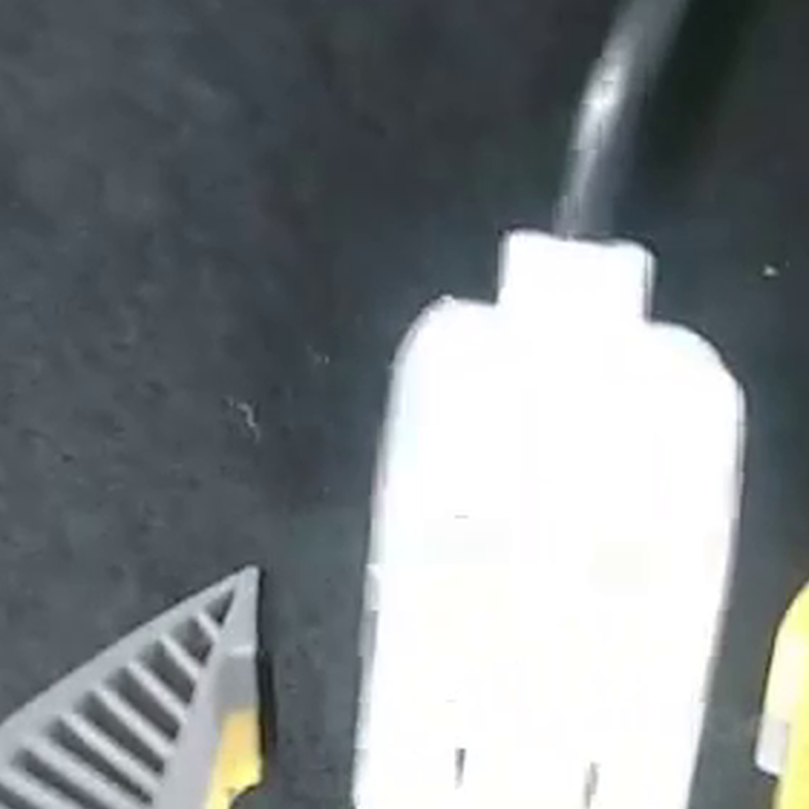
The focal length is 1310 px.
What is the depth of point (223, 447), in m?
0.135
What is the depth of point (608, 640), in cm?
11.5
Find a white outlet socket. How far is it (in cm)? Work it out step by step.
Location: (545, 574)
Edges: (372, 529), (729, 571)
Apparent span = sqrt((729 - 372)**2 + (571 - 529)**2) = 359 px
True span ~ 3.1 cm
Depth = focal length * true span / apparent span = 1310 * 3.1 / 359 = 11.3 cm
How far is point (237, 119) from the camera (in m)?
0.127
